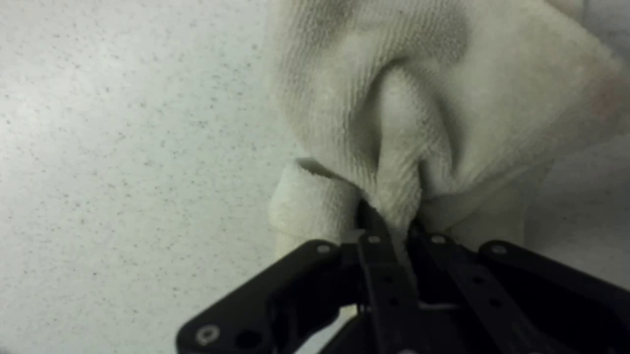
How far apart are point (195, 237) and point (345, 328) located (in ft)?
0.419

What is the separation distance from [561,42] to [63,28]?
0.203 meters

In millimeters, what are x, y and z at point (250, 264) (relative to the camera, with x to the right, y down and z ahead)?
(-36, 48, 197)

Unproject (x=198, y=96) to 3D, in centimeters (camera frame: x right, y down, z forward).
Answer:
(-5.4, -3.7, 16.5)

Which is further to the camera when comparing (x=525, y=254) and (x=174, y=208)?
(x=174, y=208)

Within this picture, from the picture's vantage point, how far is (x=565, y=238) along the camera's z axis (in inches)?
6.59

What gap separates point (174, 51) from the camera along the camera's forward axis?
0.519 feet

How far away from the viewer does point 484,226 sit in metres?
0.159

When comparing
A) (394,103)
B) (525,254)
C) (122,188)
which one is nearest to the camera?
(525,254)

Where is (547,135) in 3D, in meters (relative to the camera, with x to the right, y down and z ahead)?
(0.086, -0.016, 0.134)

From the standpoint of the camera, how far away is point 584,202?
0.160m

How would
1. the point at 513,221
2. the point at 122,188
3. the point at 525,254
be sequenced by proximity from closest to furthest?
the point at 525,254 → the point at 513,221 → the point at 122,188

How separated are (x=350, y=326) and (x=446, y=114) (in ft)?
0.299

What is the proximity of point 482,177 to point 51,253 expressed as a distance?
23.4 cm

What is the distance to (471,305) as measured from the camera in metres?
0.088

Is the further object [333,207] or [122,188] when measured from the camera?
[122,188]

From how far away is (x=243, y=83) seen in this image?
0.160 meters

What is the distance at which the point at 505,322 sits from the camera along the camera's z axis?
0.263 feet

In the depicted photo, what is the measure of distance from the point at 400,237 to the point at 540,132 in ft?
0.213

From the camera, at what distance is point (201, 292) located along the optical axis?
20.9 cm

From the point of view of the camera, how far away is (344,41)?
0.141m

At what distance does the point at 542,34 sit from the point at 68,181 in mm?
228

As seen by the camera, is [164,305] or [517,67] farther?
[164,305]
